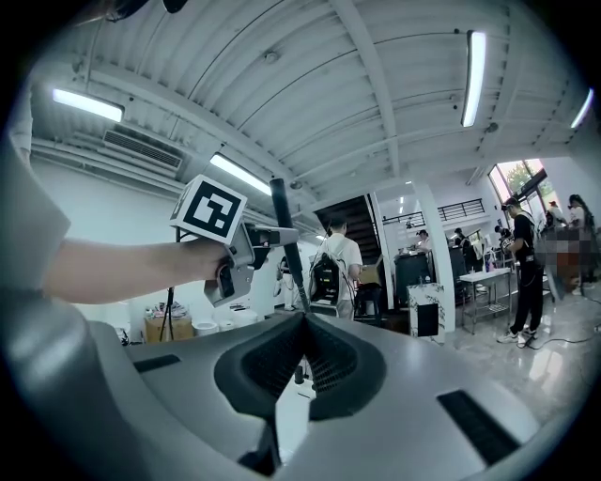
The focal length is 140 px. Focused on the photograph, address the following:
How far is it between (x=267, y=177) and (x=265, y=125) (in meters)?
1.49

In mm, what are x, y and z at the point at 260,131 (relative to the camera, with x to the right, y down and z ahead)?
(-816, -2111, 2308)

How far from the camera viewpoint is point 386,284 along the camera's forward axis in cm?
333.3

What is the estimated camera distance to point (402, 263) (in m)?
3.19

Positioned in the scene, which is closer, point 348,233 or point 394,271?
point 394,271

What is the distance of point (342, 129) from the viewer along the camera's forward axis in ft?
7.69

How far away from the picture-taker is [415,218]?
4.52 m

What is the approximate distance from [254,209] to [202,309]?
12.198 ft

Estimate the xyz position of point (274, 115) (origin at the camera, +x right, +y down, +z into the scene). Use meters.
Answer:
(-0.494, -2.205, 2.014)

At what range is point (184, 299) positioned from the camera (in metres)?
2.86

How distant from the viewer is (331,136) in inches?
99.67

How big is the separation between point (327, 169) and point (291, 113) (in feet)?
5.74

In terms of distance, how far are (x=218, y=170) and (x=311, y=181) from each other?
8.376 ft

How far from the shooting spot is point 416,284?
2843 millimetres

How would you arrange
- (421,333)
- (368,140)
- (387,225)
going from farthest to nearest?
(387,225) > (368,140) > (421,333)

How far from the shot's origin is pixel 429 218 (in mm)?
2725

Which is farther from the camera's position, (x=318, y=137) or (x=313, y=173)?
(x=313, y=173)

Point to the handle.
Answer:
[293,260]
